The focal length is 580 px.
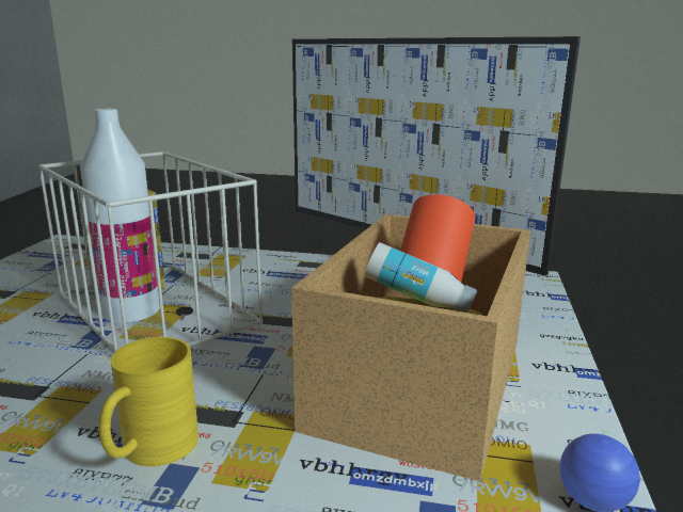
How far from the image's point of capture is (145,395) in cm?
55.1

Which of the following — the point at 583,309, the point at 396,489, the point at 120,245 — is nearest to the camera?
the point at 396,489

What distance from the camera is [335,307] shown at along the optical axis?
56.3cm

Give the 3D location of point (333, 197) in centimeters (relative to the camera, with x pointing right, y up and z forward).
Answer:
(-1.5, 10.7, 106.5)

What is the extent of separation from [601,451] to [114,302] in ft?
2.238

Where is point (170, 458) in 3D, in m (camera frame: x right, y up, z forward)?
(-0.171, -0.202, 0.581)

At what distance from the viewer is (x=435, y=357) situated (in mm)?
538

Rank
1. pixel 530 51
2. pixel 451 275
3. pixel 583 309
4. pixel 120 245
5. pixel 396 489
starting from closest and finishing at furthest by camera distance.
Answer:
pixel 396 489 → pixel 451 275 → pixel 530 51 → pixel 120 245 → pixel 583 309

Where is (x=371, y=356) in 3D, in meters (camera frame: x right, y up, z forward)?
(0.030, -0.098, 0.564)

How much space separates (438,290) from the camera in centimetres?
62.3

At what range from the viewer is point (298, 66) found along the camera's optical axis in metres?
1.044

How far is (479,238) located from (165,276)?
58.0 cm

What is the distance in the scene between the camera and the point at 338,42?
968mm

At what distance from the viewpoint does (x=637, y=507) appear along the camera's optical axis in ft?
1.743

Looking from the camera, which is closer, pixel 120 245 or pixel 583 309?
pixel 120 245

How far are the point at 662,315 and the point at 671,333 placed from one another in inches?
7.17

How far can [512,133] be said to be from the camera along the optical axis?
0.802m

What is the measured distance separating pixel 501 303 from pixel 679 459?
4.870 feet

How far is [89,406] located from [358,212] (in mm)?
544

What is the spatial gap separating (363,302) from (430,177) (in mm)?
416

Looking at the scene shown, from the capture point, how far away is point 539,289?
39.93 inches

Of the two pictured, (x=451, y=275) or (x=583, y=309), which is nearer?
(x=451, y=275)

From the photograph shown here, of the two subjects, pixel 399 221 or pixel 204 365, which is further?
pixel 399 221
